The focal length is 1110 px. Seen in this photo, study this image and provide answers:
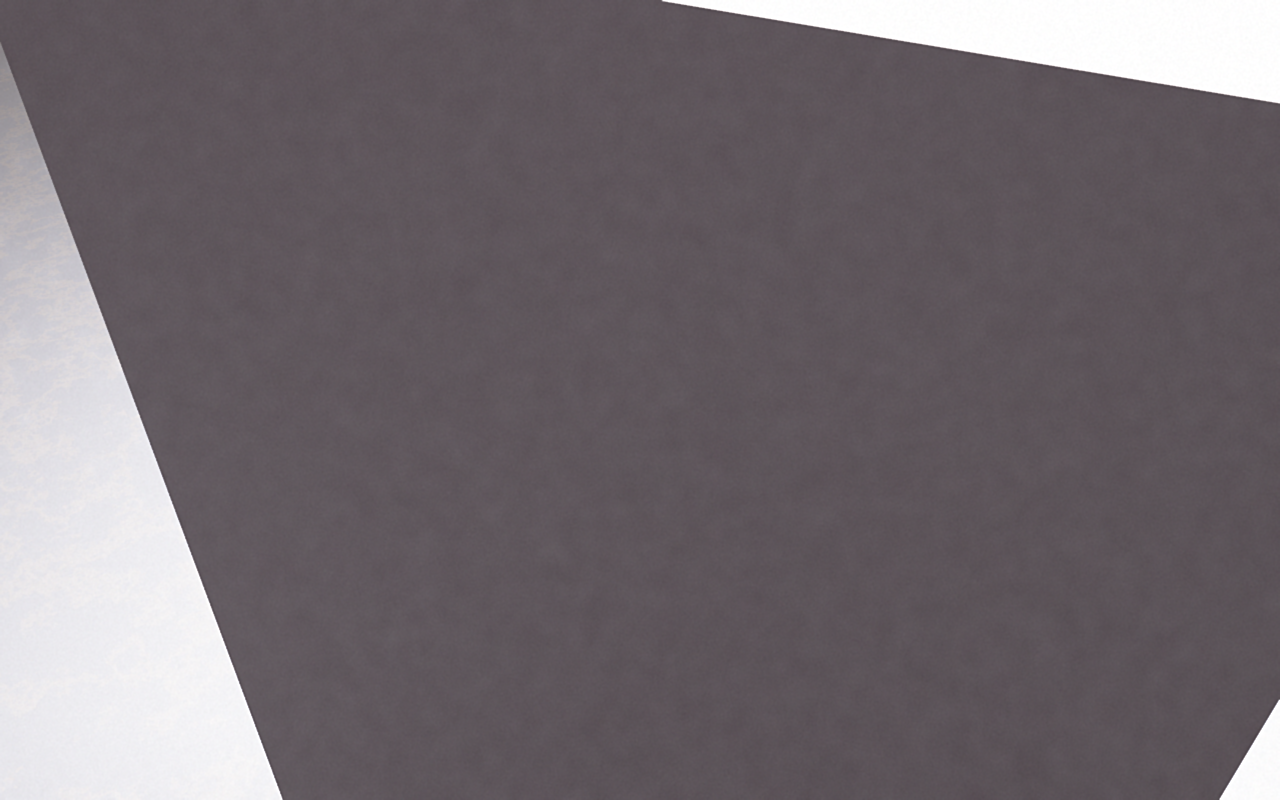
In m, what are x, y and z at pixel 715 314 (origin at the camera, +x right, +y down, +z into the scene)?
(0.012, -0.014, 0.182)

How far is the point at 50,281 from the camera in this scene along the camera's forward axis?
131.6 cm

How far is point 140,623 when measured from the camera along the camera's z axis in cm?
91.7

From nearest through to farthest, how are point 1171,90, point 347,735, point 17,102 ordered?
point 1171,90, point 347,735, point 17,102

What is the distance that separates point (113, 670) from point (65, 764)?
0.276 feet

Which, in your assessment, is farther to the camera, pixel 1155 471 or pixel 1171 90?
pixel 1155 471

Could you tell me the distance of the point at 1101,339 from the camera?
155 millimetres

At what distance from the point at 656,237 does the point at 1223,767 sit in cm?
13.3

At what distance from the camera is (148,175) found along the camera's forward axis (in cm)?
22.5

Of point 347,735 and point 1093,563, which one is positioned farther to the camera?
point 347,735

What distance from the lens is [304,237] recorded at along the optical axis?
21.5cm

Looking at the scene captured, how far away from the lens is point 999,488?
0.177 m

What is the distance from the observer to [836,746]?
235mm

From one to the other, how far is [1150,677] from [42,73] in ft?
0.774

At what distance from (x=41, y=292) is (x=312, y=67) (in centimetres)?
128.4

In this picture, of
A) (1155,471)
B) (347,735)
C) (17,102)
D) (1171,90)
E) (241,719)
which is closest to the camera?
(1171,90)

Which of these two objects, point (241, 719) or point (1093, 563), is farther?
point (241, 719)

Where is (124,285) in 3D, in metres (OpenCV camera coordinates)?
(-0.117, -0.026, 0.252)

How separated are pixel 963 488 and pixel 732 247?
0.179ft

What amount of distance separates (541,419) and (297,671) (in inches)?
6.28

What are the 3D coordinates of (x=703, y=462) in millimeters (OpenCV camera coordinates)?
(12, 11, 203)

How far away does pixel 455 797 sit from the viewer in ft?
1.088

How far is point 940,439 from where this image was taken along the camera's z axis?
0.177 meters
